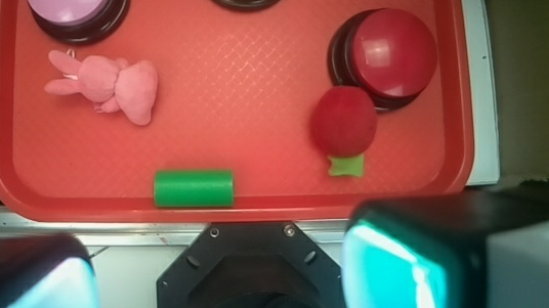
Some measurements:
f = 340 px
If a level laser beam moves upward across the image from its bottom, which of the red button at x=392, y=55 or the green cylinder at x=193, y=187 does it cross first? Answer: The green cylinder
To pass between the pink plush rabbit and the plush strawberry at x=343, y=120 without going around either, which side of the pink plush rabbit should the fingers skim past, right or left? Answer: Right
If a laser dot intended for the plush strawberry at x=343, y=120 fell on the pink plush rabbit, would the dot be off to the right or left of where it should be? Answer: Left
